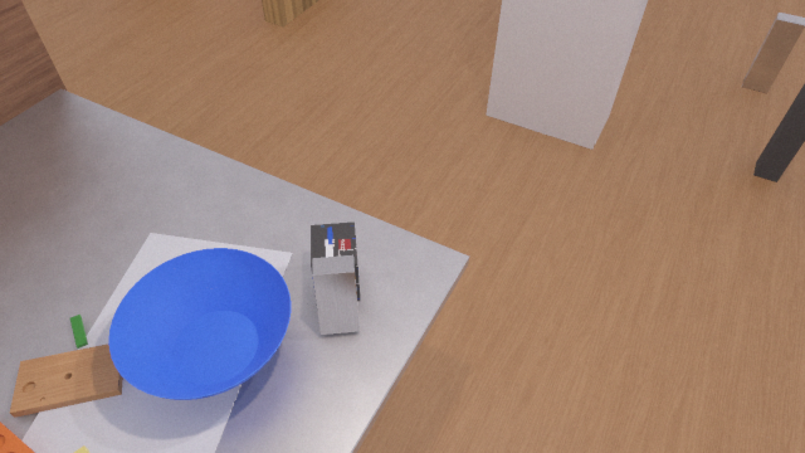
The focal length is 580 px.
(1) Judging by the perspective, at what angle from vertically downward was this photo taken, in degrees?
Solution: 42
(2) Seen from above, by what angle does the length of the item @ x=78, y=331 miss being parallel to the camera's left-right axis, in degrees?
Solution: 60
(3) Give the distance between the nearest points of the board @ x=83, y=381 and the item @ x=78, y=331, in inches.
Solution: 0.5
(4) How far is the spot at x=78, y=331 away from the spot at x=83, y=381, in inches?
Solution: 3.9
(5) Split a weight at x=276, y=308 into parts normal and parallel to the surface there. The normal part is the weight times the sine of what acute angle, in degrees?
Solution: 37
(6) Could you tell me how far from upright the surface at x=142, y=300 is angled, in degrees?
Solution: 31
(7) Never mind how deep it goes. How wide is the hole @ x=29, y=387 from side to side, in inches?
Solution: 0.7
